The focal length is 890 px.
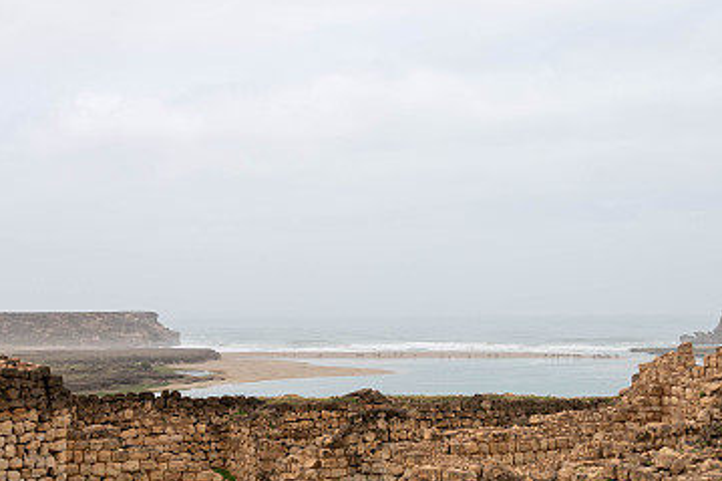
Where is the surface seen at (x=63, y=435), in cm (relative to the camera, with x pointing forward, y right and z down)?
(1843, -603, 404)

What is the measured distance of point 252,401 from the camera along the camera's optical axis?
70.6 feet

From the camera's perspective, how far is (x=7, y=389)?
17919 mm

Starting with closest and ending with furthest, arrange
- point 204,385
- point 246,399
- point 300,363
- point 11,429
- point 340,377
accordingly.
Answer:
point 11,429 → point 246,399 → point 204,385 → point 340,377 → point 300,363

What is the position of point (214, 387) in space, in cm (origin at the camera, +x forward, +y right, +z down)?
(3989, -648, 666)

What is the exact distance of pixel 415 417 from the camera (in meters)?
21.3

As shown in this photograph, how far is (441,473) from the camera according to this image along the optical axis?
1648 centimetres

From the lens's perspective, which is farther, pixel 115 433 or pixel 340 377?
pixel 340 377

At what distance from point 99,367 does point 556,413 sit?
33991mm

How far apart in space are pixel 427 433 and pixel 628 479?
814cm

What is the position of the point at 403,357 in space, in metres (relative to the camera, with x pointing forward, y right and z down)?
(75.34, 3.70, 10.14)

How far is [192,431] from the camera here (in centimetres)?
2018

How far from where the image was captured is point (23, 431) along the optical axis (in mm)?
17980

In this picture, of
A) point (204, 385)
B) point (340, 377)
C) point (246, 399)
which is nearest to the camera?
point (246, 399)

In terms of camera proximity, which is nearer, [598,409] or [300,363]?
[598,409]

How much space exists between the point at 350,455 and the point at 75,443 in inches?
234

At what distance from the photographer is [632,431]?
20213 millimetres

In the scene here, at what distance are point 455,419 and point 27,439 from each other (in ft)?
31.7

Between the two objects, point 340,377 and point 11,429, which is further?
point 340,377

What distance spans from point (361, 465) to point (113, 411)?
18.4ft

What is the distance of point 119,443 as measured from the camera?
63.1 feet

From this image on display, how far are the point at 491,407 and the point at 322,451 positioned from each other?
476 centimetres

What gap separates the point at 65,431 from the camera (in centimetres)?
1844
